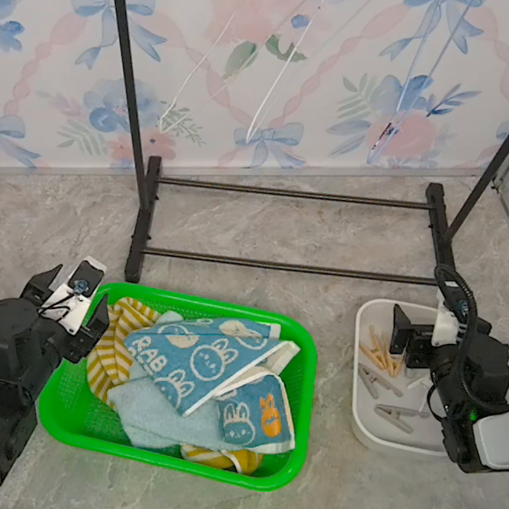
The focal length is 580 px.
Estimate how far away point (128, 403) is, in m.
0.83
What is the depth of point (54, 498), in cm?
83.0
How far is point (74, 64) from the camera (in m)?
1.08
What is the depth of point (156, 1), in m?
0.99
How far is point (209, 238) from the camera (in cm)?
112.6
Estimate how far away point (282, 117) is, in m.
1.17
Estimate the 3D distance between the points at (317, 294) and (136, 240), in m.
0.35
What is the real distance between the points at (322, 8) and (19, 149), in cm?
66.9
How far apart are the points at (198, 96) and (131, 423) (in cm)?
62.8
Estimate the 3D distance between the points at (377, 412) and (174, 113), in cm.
66.5
